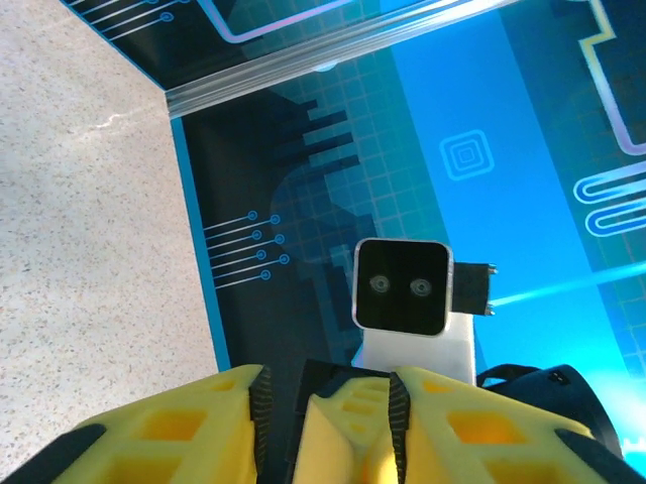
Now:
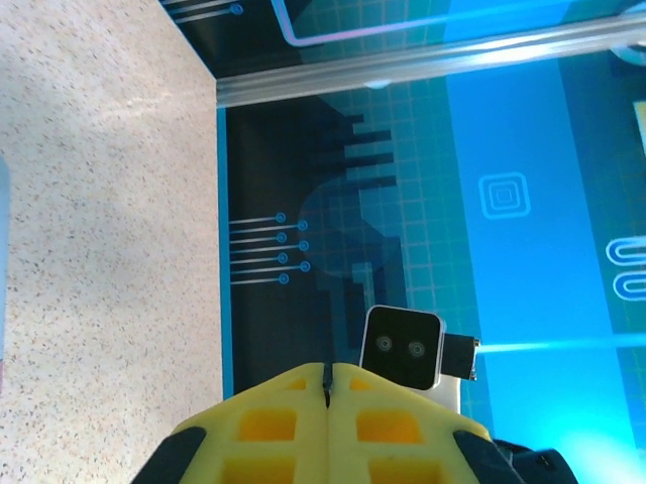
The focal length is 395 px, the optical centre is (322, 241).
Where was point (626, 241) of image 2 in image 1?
[591, 179]
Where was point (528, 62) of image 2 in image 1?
[469, 18]
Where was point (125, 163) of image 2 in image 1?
[75, 189]
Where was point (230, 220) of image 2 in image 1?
[204, 226]
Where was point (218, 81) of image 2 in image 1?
[167, 92]
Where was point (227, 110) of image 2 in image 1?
[183, 119]
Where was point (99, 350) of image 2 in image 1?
[77, 374]
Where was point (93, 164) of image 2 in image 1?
[39, 196]
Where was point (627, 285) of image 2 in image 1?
[599, 222]
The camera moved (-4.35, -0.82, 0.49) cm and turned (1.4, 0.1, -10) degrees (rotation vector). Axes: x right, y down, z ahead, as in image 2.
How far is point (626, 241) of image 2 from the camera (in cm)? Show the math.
Same point in image 1: (591, 179)
Lens distortion: small
With the camera's turn undone = (591, 179) rotated by (-1.4, -0.1, 10) degrees = (595, 236)
Shift in x = 595 − 626 = -31 px
Pixels from centre = 595 − 322 = 273 px
Depth = (focal length × move right − pixels from centre × move ahead) / shift = (395 × (-4.35) − 273 × 0.49) / (-31) = (-1718.25 − 133.77) / (-31) = -1852.02 / (-31) = 59.7 cm
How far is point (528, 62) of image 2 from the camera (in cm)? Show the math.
Same point in image 1: (469, 18)
Lens distortion: small
With the camera's turn undone = (469, 18) rotated by (-1.4, -0.1, 10) degrees = (502, 59)
Shift in x = 502 − 528 = -26 px
Pixels from centre = 502 − 322 = 180 px
Depth = (focal length × move right − pixels from centre × move ahead) / shift = (395 × (-4.35) − 180 × 0.49) / (-26) = (-1718.25 − 88.2) / (-26) = -1806.45 / (-26) = 69.5 cm
